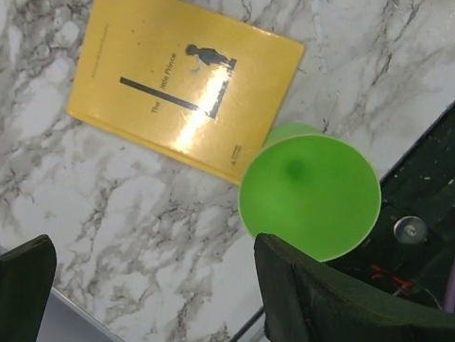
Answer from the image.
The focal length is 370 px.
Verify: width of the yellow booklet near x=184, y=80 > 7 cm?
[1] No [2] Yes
[2] Yes
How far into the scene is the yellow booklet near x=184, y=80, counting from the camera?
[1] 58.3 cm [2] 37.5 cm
[2] 37.5 cm
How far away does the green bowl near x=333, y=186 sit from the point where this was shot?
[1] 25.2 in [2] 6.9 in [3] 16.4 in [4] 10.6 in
[4] 10.6 in
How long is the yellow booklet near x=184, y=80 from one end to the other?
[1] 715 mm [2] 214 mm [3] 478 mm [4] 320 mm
[2] 214 mm
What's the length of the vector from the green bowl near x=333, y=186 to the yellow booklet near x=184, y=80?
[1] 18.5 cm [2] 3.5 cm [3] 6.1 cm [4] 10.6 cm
[1] 18.5 cm
